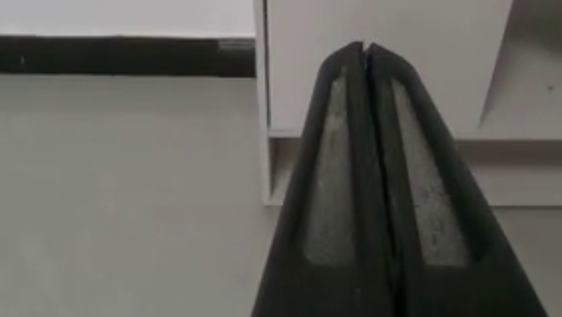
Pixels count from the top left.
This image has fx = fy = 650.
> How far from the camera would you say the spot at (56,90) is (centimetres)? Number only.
102.8
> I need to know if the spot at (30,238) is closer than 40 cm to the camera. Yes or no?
no
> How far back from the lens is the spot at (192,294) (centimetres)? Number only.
79.7
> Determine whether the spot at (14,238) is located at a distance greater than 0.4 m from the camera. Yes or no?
yes
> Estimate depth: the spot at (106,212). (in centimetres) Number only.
87.7
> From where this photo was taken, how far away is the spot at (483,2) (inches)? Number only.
24.7
